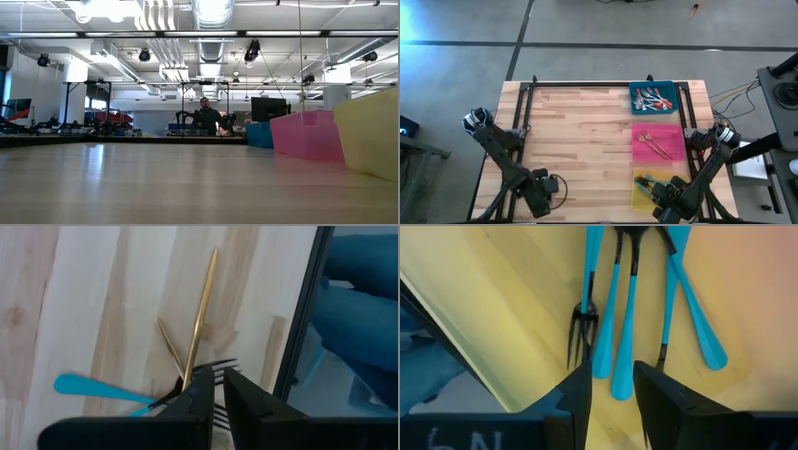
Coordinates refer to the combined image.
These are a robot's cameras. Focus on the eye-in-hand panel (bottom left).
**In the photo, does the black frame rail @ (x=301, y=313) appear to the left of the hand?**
No

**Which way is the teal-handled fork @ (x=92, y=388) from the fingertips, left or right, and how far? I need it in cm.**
11 cm to the left

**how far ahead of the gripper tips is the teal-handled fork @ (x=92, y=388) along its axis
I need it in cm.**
6 cm

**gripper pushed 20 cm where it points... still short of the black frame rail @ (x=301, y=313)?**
No

